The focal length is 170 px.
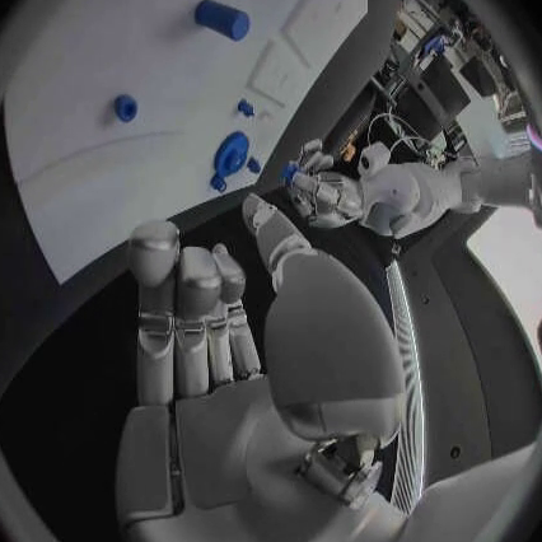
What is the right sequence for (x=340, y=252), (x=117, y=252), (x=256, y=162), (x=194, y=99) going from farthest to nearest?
(x=340, y=252)
(x=256, y=162)
(x=117, y=252)
(x=194, y=99)

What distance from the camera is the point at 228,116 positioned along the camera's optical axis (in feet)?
0.555

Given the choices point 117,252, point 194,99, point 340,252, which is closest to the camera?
point 194,99

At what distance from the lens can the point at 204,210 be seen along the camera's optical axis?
30.1cm

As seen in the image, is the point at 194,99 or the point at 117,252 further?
the point at 117,252

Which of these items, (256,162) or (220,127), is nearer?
(220,127)

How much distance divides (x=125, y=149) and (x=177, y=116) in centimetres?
5.1

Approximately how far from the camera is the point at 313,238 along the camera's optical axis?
1393 millimetres

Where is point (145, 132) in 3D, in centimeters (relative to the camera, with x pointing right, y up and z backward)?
(-10.0, 9.2, -10.0)

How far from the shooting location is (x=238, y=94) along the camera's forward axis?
0.507 ft

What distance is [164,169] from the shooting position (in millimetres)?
148

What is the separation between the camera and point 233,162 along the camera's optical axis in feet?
0.705

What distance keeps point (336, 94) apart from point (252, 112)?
35.9cm

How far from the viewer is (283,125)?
287 millimetres

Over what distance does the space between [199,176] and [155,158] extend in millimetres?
82

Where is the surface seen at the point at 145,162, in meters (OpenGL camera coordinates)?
(-0.113, 0.082, -0.121)

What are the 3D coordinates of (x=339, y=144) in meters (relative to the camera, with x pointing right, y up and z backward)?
(0.536, 0.791, -1.158)

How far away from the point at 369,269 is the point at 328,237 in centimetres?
82.7

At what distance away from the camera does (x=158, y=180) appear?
0.491 feet

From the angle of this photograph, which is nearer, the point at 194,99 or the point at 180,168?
the point at 194,99

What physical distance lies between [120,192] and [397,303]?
2.742 meters

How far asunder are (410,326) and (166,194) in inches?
97.94

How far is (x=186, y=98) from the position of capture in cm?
10.9
